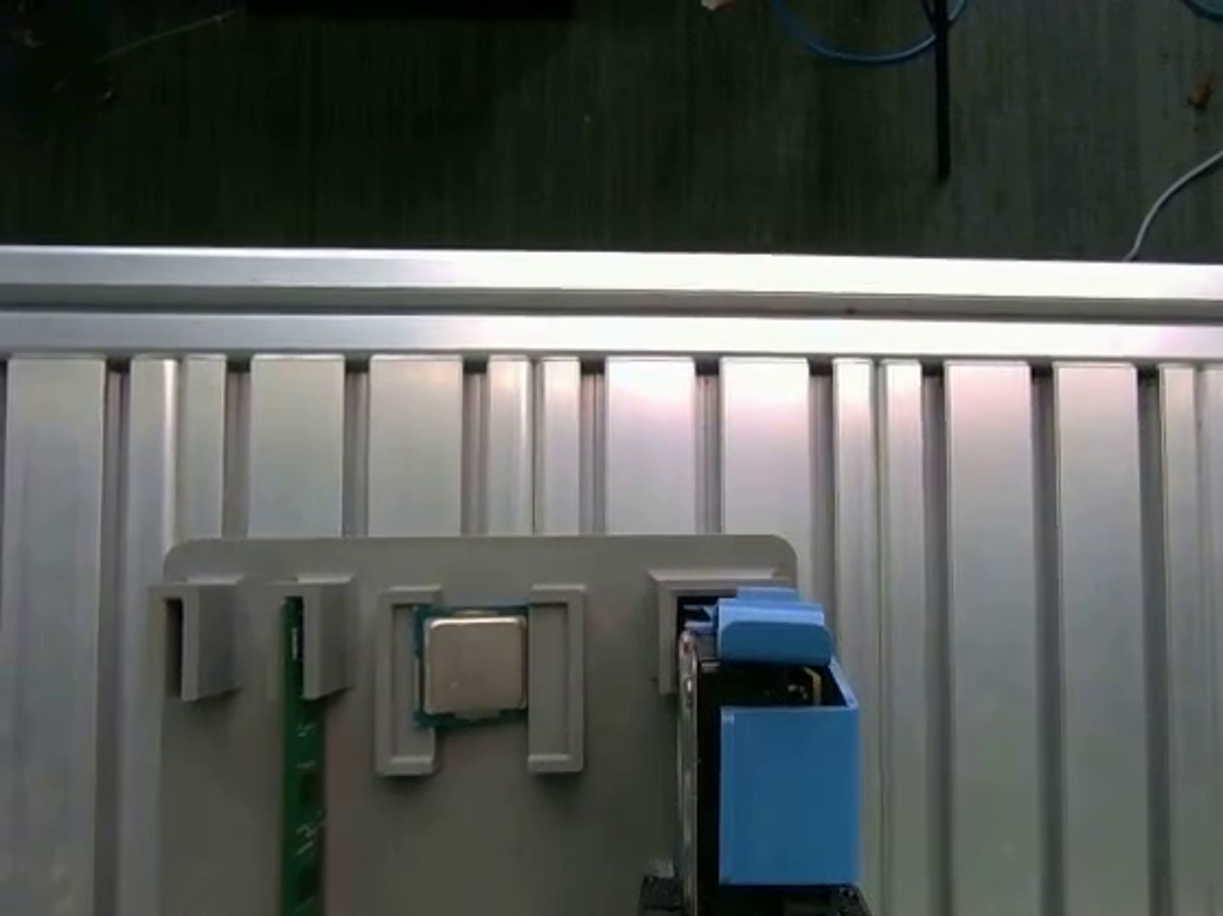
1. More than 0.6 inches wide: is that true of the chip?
Yep.
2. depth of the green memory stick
10.2 inches.
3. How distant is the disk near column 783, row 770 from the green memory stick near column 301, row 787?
7.7 inches.
